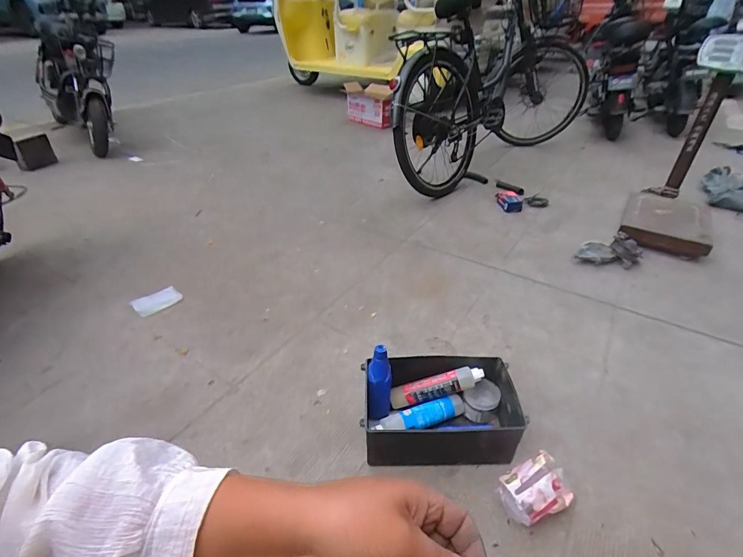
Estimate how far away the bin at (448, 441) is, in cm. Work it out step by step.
Opposite edges: (365, 421), (527, 420)
Physical span ≈ 36.5 cm
Span in pixels = √((527 - 365)² + (421 - 420)²) = 162 px
Focal length ≈ 390 px
Distance = focal length · physical span / span in pixels = 390 · 36.5 / 162 = 87.9 cm
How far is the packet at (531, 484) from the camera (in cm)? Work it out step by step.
Opposite edges: (502, 501), (562, 469)
Physical span ≈ 13.3 cm
Span in pixels = √((562 - 502)² + (501 - 469)²) = 68 px
Distance = focal length · physical span / span in pixels = 390 · 13.3 / 68 = 76.3 cm
